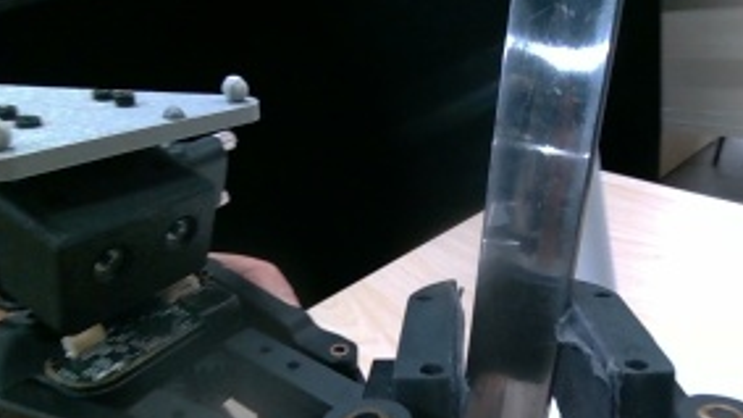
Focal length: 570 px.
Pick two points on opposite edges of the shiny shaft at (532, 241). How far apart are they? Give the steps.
Physical span: about 1.5 cm
Edges: (484, 234), (575, 248)
Span in the image = sqrt((575 - 484)^2 + (248 - 234)^2) = 92 px
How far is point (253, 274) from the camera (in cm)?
17.9
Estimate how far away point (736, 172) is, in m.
1.687
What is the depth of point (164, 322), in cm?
14.6
